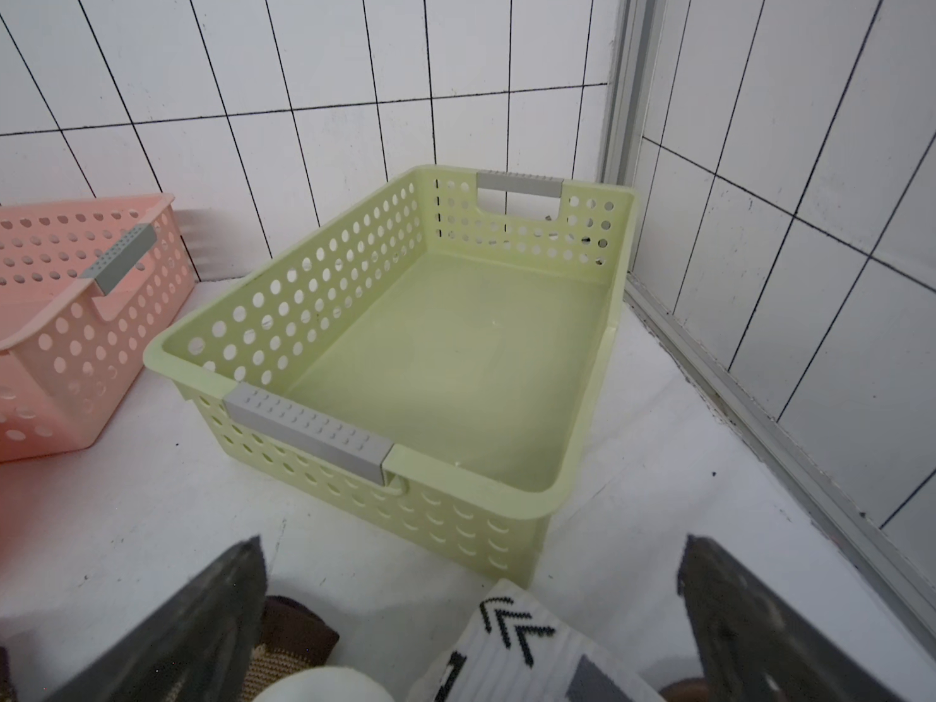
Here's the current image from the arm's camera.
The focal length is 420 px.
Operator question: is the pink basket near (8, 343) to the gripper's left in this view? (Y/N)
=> Y.
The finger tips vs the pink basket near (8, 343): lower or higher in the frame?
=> Lower.
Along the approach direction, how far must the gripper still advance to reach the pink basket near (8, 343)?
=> 12.0 centimeters.
